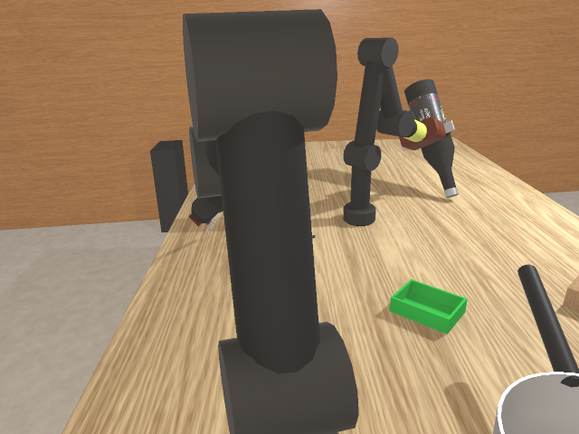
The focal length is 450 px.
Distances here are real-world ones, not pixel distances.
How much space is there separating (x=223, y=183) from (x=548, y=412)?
1.326ft

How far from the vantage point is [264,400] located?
0.349m

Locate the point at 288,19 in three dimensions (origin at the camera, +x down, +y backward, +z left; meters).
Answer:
(-0.143, -0.324, 0.001)

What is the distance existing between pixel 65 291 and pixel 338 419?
7.352 feet

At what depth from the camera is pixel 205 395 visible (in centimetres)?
54.9

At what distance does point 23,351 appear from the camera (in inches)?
71.90

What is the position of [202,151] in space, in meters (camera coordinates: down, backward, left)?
(-0.081, -0.546, 0.108)

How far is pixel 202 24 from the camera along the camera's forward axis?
0.306 metres

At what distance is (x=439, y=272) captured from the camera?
0.818m

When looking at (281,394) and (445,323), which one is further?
(445,323)

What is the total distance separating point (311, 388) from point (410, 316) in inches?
14.49

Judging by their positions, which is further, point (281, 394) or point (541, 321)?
point (541, 321)

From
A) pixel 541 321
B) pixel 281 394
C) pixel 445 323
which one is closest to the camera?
pixel 281 394

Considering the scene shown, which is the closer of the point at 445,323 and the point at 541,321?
the point at 541,321

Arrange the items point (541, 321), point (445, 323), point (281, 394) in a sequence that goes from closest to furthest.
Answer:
1. point (281, 394)
2. point (541, 321)
3. point (445, 323)

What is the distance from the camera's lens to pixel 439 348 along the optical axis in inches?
24.78

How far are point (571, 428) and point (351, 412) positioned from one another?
0.263m

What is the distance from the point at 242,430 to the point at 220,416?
19.3cm

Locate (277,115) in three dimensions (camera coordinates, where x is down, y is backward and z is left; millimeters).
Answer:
(-75, -329, 9)

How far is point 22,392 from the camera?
1.613m

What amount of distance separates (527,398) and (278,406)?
0.269 m

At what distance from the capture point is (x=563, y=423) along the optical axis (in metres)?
0.473

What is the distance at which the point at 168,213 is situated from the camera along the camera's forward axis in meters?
2.842
